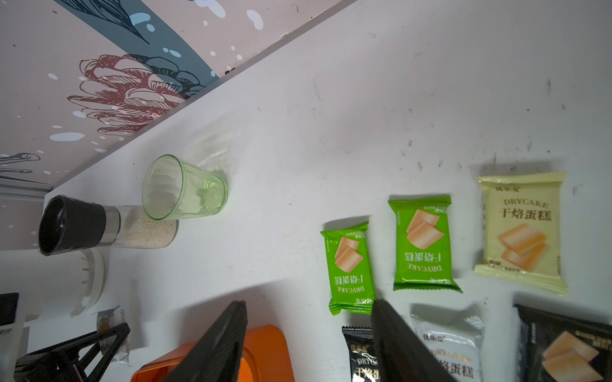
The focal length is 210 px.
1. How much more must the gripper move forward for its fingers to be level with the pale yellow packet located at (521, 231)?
3.0 inches
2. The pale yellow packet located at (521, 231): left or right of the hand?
right
